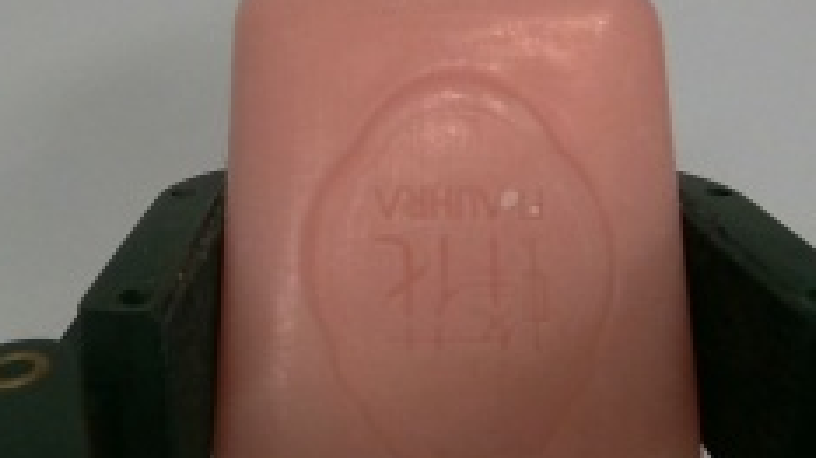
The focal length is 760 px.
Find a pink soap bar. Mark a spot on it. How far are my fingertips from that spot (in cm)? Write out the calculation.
Where the fingertips would meet: pixel (425, 232), depth: about 11.4 cm
Pink soap bar: pixel (460, 438), depth: about 7.6 cm
Ahead = object depth - fingertip depth = 7.6 - 11.4 = -3.8 cm
Right of the fingertips: about 0.0 cm
Down from the fingertips: about 1.8 cm
Distance = sqrt(ahead^2 + right^2 + down^2) = sqrt((-3.8)^2 + 0.0^2 + 1.8^2) = 4.2 cm
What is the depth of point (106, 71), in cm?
18.4
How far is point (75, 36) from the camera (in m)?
0.19
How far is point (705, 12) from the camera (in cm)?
20.2
